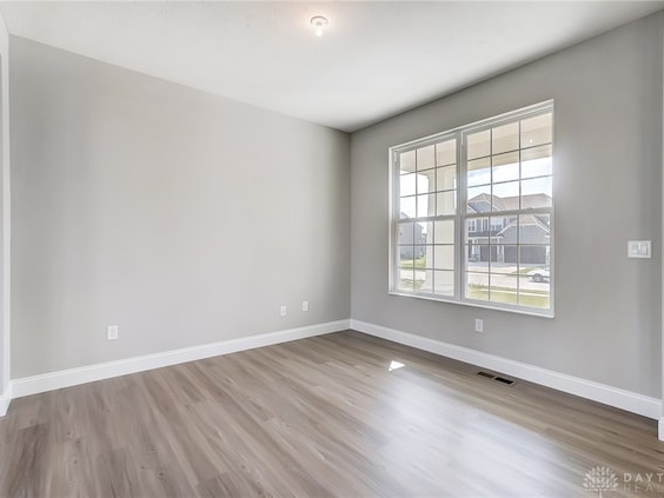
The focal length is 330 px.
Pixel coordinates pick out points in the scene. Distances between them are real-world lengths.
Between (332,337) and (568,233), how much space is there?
2.89 meters

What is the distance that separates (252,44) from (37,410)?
3217mm

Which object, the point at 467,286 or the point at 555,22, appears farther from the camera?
the point at 467,286

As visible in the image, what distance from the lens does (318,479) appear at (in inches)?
67.7

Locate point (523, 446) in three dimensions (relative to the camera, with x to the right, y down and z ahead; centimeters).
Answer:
(115, 118, 197)

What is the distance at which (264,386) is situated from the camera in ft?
9.38

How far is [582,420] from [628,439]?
25 centimetres

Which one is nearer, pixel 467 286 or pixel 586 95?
pixel 586 95

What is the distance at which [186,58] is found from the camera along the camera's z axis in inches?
115

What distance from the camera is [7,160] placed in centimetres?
250

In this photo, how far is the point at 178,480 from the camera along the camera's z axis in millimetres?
1718

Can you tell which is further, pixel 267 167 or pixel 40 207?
pixel 267 167

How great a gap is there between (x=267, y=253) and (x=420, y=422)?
255cm

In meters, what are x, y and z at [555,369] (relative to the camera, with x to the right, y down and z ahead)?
(1.90, 1.02, 2.80)

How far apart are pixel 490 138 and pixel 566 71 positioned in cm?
78

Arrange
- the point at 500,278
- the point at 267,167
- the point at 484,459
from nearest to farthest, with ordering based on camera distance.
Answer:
the point at 484,459 < the point at 500,278 < the point at 267,167

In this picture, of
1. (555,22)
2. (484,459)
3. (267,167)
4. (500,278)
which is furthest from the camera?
(267,167)

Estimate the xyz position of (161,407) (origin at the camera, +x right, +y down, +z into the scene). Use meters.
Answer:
(-1.26, 1.18, 2.49)

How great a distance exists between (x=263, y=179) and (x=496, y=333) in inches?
120

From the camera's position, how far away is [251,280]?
3.95 m

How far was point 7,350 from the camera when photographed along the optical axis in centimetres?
253

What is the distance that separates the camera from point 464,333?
3453 millimetres

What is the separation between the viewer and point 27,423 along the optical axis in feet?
7.46
